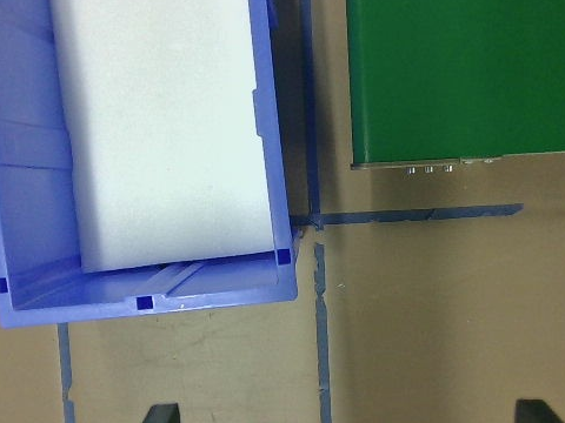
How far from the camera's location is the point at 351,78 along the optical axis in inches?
16.50

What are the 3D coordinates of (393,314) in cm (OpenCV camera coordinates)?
(10.1, 9.3, 48.9)

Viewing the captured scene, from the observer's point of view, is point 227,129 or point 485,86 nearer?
point 485,86

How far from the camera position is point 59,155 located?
0.444 m

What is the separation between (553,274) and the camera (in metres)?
0.476

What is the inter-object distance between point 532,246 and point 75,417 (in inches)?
17.71

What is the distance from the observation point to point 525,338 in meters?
0.482

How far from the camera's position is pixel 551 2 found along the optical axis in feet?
1.310

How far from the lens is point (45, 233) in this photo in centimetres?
41.7

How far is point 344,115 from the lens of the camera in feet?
1.578

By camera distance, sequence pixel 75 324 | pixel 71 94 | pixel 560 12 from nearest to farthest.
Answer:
pixel 560 12 < pixel 71 94 < pixel 75 324

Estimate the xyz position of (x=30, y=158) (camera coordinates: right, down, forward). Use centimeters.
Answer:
(-18.4, -3.9, 40.6)

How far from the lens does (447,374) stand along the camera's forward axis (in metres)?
0.489

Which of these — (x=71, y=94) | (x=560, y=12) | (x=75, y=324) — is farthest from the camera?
(x=75, y=324)

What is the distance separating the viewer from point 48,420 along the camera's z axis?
0.520 meters

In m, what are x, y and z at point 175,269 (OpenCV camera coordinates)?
(-0.087, 0.047, 0.446)

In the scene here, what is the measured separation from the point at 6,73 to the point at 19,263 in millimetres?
134

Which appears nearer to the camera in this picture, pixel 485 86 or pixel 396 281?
pixel 485 86

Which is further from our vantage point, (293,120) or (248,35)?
(293,120)

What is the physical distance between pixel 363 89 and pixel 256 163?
0.105 meters

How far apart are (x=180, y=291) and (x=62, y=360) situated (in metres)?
0.215

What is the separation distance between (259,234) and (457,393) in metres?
0.234

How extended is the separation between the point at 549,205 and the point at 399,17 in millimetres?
214
